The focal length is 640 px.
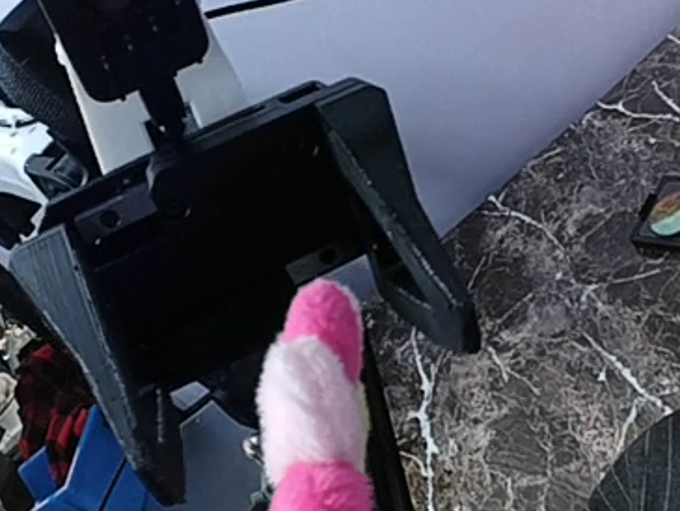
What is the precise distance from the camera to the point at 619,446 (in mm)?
376

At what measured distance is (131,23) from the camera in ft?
0.475

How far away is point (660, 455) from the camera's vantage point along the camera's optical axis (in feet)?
0.870

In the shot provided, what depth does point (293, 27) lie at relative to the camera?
2.039ft

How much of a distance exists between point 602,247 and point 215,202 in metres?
0.419

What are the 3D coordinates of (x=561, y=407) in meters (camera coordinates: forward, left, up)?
(0.433, -0.159, -0.111)

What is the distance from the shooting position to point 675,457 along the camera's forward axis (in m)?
0.258

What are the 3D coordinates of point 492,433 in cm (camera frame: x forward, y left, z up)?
(46.5, -11.6, -13.6)

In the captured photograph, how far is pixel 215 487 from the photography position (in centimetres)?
67.3

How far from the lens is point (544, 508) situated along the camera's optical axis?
38.4cm

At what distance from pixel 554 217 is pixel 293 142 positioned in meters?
0.461

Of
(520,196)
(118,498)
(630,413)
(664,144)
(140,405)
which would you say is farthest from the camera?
(118,498)

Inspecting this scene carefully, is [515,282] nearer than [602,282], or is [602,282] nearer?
[602,282]

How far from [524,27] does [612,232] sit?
0.859 feet

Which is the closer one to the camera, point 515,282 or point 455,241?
point 515,282

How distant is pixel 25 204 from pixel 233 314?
0.349m

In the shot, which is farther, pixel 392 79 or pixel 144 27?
pixel 392 79

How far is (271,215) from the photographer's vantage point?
189 mm

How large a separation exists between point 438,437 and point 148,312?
36.8cm

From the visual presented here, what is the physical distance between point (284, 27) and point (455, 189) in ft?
0.868

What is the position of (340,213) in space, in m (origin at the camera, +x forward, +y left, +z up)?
(0.197, 0.000, 0.013)

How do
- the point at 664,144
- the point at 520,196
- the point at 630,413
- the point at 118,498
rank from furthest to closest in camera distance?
1. the point at 118,498
2. the point at 520,196
3. the point at 664,144
4. the point at 630,413

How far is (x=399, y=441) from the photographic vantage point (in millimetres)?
534
